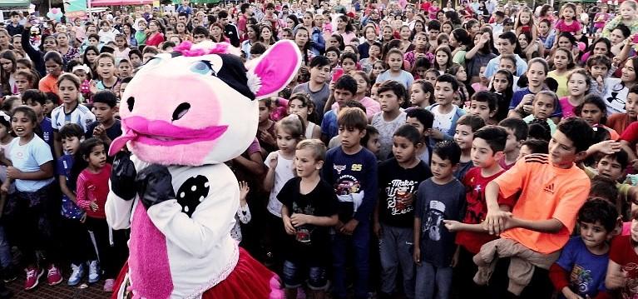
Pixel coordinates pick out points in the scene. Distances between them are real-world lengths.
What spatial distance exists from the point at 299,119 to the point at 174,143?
74.3 inches

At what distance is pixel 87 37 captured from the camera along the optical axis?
1063 centimetres

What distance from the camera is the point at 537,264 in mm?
3027

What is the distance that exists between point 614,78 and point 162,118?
199 inches

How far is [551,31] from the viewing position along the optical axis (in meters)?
9.58

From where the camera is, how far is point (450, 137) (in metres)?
4.34

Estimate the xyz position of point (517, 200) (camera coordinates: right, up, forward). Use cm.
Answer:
(115, -29, 311)

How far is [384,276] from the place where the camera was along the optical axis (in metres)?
3.84

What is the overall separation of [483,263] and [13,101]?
178 inches

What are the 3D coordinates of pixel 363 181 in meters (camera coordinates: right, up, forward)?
(0.30, -0.21, 3.64)

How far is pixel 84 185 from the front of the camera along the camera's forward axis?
154 inches

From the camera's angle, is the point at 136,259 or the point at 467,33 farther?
the point at 467,33

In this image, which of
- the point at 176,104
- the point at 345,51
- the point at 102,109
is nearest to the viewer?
the point at 176,104

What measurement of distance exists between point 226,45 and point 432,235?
1.81 metres

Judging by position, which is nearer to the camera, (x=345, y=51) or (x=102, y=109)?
(x=102, y=109)

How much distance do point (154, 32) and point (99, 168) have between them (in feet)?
22.6

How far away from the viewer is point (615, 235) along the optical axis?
2861 mm

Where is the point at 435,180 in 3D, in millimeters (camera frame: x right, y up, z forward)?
(747, -197, 3438)

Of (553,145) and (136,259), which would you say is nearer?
(136,259)

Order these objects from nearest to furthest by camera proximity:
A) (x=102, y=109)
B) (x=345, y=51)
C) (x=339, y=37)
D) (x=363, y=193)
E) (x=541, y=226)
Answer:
(x=541, y=226) → (x=363, y=193) → (x=102, y=109) → (x=345, y=51) → (x=339, y=37)

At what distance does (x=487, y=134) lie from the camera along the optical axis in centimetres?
330

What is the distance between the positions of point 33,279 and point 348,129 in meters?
2.86

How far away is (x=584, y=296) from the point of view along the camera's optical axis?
2.88 m
